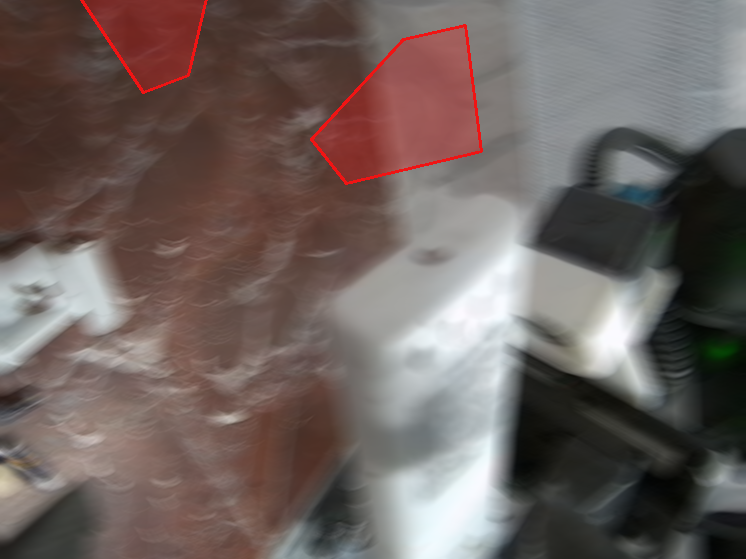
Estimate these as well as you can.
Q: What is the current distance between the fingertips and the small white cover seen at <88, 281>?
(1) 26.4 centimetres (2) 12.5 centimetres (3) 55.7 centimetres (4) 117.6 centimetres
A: (1) 26.4 centimetres
